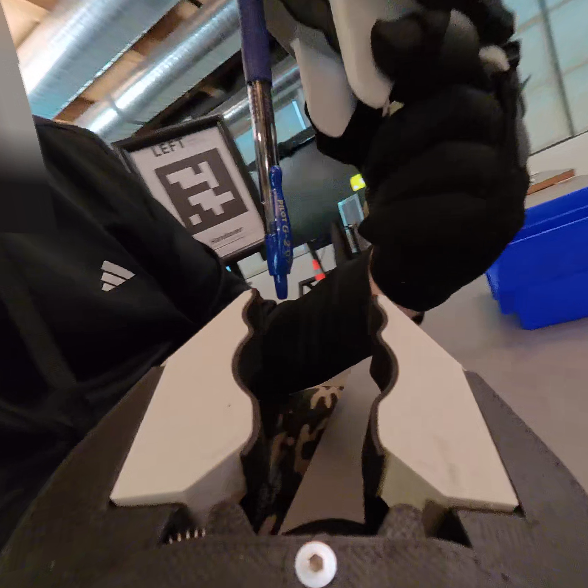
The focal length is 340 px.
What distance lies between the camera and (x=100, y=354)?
0.905ft

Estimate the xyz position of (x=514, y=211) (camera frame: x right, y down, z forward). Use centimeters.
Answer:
(11.1, -4.0, 16.9)

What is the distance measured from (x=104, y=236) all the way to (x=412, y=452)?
322 millimetres

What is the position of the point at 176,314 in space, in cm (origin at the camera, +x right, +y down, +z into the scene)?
(-11.3, 2.3, 34.4)

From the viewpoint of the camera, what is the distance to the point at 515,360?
316 millimetres

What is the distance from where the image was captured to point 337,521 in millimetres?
220

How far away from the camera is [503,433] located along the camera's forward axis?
69 mm

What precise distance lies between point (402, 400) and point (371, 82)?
14.3 cm

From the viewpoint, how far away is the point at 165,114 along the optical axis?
16.236ft

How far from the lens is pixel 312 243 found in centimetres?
406.1

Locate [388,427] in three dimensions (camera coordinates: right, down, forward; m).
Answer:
(0.021, 0.030, 0.072)

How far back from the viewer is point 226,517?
5.5 cm

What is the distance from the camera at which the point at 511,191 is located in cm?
16.7

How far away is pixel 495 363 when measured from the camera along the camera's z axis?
328 mm
